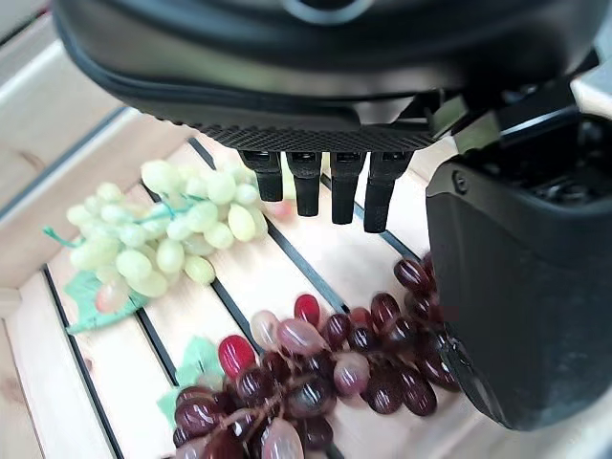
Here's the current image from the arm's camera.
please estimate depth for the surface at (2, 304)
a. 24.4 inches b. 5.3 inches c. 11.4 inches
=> c
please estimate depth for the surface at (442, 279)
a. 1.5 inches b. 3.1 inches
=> b
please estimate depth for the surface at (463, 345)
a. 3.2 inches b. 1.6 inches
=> a
